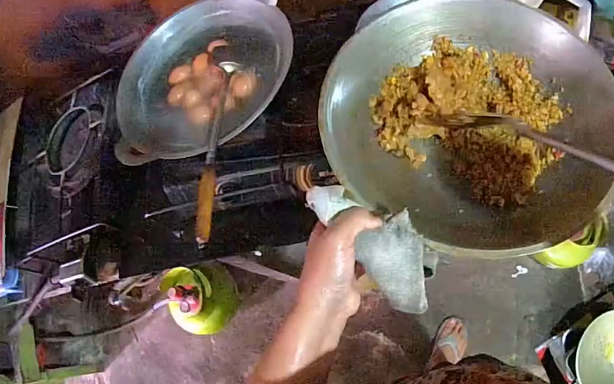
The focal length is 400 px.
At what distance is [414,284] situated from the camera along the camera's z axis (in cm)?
34.6

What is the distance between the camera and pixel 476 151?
1.658 ft

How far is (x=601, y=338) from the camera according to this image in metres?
0.989

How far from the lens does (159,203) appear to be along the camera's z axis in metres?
0.796

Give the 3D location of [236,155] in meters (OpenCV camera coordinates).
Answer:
(-0.140, -0.072, 0.763)

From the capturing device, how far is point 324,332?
1.167ft

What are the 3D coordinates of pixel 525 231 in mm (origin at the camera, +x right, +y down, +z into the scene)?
(269, 44, 437)

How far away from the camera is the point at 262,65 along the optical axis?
73.2 cm

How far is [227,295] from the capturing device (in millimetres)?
1394

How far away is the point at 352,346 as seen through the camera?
1.280m

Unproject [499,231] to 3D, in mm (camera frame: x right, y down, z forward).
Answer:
(236, 46, 445)

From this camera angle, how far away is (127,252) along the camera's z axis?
2.814 feet
